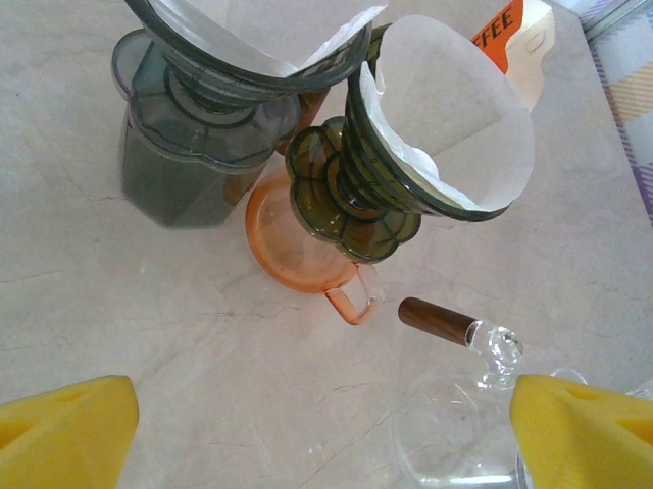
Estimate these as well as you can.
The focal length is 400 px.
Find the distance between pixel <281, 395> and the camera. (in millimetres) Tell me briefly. Pixel <281, 395> lies at roughly 279mm from the camera.
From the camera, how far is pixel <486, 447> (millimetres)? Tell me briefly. The depth of pixel <486, 447> is 348mm.
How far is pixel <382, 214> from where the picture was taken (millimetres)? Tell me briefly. In camera coordinates, pixel <382, 214> has a depth of 248mm.
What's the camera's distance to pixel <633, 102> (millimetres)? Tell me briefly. Pixel <633, 102> is at a depth of 727mm.
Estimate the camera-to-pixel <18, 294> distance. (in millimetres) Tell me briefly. Looking through the camera, pixel <18, 294> is about 227mm away.
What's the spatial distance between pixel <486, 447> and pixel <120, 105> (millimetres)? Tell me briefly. Between pixel <486, 447> and pixel <120, 105>, the distance is 407mm.
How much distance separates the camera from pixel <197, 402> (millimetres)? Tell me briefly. In this image, the depth of pixel <197, 402> is roughly 253mm.
